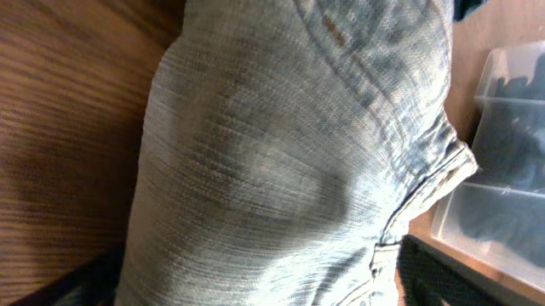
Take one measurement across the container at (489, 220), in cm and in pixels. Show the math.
True span ≈ 23.6 cm
Opposite edges: (488, 57), (488, 263)
Span in the image = 263 - 57 = 206 px
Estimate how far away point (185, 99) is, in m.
0.06
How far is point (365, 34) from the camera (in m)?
0.07
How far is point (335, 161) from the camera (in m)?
0.08
